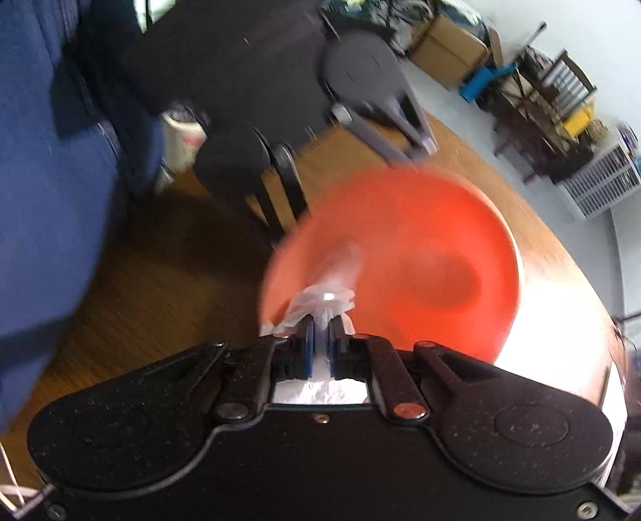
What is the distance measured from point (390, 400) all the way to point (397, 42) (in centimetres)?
234.5

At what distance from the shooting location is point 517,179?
1957 mm

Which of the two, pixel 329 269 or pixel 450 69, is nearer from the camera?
pixel 329 269

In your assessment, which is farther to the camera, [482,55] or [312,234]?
[482,55]

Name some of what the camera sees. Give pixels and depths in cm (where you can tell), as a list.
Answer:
- bowl (421, 261): 18.0 cm
- towel (325, 305)

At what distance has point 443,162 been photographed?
36.5 centimetres

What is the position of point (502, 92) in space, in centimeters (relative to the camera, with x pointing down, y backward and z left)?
(-137.0, -191.6, -156.6)

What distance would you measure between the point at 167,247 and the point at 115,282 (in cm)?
5.4

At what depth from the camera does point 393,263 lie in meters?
0.181

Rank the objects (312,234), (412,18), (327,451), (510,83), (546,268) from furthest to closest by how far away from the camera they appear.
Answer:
(510,83) > (412,18) > (546,268) > (312,234) > (327,451)

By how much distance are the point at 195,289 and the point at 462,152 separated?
1.298 ft

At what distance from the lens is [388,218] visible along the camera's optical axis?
0.570 feet

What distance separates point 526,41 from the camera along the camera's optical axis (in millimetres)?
1659

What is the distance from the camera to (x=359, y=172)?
0.316 meters

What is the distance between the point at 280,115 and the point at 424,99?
219.2 cm

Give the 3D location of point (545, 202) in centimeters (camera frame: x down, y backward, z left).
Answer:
(-45.3, -202.9, -197.7)

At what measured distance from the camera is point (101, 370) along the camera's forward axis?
17.4 centimetres

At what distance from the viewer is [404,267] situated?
181 millimetres
